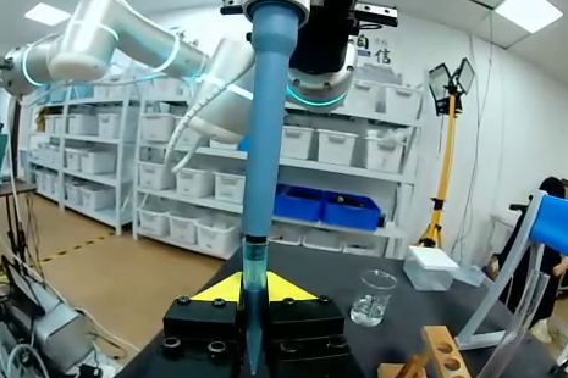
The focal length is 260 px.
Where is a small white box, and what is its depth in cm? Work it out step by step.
Location: (336, 144)
Endpoints: (334, 164), (338, 132)
Size in pixels = √((338 − 334)² + (164 − 132)²) = 32 px
Real size ≈ 22.7 cm
Depth = focal length × real size ÷ size in pixels = 260 × 22.7 ÷ 32 = 184.4 cm
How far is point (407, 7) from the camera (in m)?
1.810
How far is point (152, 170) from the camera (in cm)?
213.8
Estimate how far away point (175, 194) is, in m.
2.106
